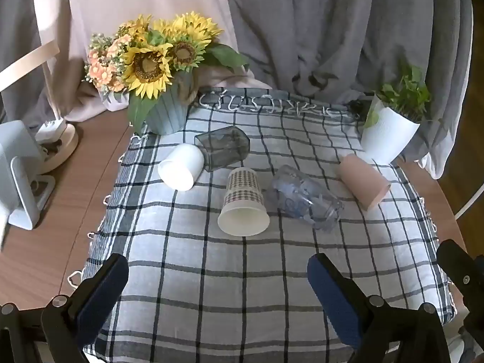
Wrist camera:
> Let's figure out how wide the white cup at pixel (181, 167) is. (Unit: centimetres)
8.8 centimetres
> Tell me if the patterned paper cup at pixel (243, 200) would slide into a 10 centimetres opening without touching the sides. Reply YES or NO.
YES
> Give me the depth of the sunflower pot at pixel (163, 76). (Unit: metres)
0.304 metres
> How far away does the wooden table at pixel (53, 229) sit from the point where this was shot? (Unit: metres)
0.340 metres
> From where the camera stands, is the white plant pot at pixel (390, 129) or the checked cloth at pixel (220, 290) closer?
the checked cloth
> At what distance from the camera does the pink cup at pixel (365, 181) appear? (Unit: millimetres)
348 millimetres
